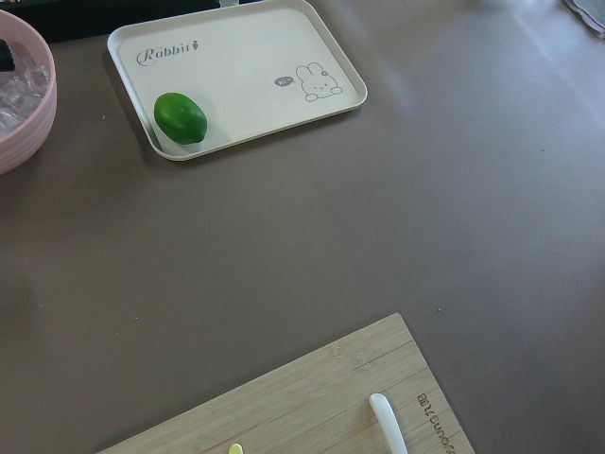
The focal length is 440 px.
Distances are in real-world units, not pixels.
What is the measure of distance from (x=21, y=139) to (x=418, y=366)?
0.456m

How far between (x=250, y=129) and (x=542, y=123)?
0.454m

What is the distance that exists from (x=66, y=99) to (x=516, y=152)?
61.1 cm

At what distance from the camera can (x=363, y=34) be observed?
688mm

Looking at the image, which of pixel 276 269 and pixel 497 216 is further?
pixel 497 216

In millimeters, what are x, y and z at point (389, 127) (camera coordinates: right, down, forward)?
(122, -143, 616)

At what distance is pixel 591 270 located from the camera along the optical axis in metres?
0.573

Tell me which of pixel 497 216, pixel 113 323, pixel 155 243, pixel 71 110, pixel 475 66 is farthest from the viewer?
pixel 475 66

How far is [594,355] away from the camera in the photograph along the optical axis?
1.707 feet

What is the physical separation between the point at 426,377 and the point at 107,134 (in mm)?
456

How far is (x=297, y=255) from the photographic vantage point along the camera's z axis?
0.504 metres

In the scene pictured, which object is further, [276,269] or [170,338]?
[276,269]

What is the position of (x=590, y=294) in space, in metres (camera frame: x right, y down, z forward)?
(0.365, 0.083, 0.557)

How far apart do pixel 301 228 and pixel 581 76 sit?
0.593m

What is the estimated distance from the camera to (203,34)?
24.48 inches

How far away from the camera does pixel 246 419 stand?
40.8 cm

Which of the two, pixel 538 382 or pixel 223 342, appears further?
pixel 538 382

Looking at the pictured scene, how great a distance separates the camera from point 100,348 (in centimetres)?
42.3

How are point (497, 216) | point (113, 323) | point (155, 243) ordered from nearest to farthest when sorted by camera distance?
point (113, 323) → point (155, 243) → point (497, 216)

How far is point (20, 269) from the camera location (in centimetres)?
44.0

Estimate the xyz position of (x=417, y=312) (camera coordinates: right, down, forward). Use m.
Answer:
(0.130, 0.095, 0.502)

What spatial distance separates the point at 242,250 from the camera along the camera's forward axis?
0.495m

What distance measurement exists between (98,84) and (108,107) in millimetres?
38
